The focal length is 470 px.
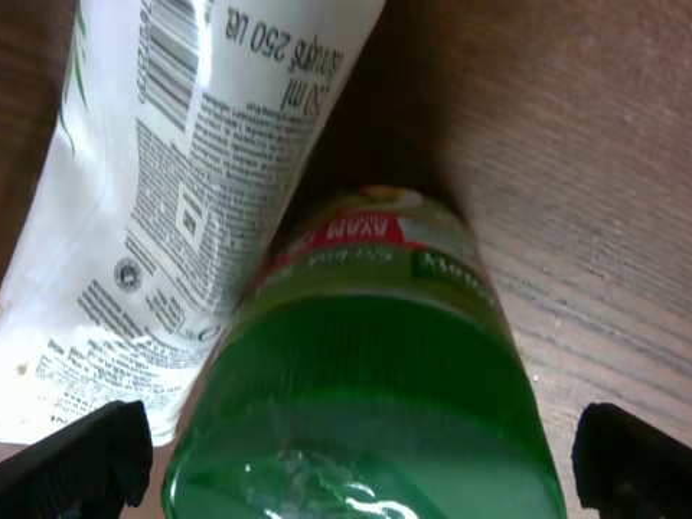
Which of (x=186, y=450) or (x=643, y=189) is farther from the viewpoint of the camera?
(x=643, y=189)

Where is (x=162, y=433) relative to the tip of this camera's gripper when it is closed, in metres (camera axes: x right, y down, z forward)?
(-0.063, 0.024, 0.063)

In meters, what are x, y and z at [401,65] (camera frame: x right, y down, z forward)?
(0.014, -0.050, 0.119)

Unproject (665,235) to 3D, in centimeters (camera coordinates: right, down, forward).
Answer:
(9.4, -0.7, 13.5)

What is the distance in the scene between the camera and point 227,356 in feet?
0.273

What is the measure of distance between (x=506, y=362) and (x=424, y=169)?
0.224 ft

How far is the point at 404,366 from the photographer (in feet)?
0.223

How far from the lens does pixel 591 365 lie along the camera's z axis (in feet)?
0.518

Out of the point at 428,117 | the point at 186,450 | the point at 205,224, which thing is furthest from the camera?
the point at 428,117

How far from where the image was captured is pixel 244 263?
106mm

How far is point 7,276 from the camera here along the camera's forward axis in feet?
0.410

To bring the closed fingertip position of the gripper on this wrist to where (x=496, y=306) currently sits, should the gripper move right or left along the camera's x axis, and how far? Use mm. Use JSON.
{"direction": "right", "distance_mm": 30}

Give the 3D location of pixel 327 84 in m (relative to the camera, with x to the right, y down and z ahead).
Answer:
(-0.003, -0.031, 0.084)

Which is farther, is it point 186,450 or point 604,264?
point 604,264

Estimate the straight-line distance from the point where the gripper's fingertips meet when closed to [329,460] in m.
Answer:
0.030

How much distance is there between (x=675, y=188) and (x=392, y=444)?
0.380 feet

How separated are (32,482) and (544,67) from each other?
0.134 meters

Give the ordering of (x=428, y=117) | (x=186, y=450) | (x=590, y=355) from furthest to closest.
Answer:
1. (x=590, y=355)
2. (x=428, y=117)
3. (x=186, y=450)

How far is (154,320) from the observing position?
116 mm

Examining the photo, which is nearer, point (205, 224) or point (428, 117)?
point (205, 224)

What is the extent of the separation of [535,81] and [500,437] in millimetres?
93

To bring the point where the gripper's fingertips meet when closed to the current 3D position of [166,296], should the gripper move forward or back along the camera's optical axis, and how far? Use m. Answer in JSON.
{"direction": "forward", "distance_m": 0.019}

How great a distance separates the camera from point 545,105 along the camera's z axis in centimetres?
12.1

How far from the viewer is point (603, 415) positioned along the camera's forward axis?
0.086m

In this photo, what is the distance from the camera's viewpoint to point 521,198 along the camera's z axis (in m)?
0.133

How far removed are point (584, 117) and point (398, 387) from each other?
0.317 ft
